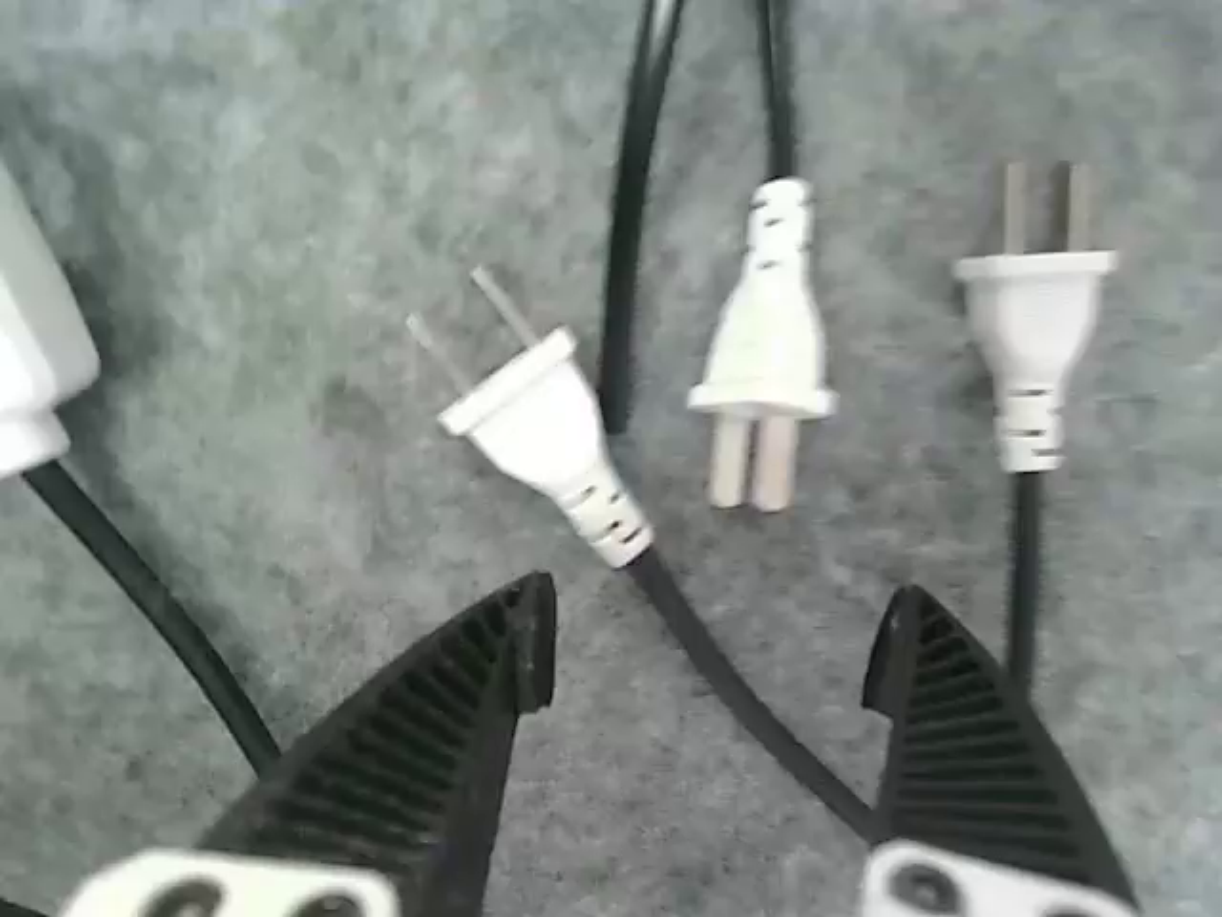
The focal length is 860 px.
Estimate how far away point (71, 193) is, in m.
0.129
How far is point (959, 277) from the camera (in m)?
0.156
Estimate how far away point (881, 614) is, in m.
0.170
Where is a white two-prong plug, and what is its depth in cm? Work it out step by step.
Pixel: (531, 419)
Opposite edges: (499, 469), (579, 371)
Apparent size = sqrt((579 - 499)**2 + (469 - 371)**2) = 127 px
Physical size ~ 2.0 cm
Distance = focal length * physical size / apparent size = 860 * 2.0 / 127 = 13.5 cm
